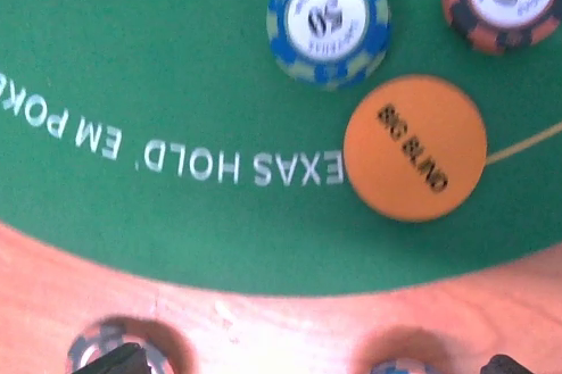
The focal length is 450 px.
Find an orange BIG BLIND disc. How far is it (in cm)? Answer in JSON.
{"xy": [415, 144], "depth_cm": 15.4}
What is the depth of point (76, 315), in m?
0.18
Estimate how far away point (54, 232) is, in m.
0.18
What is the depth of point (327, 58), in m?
0.15
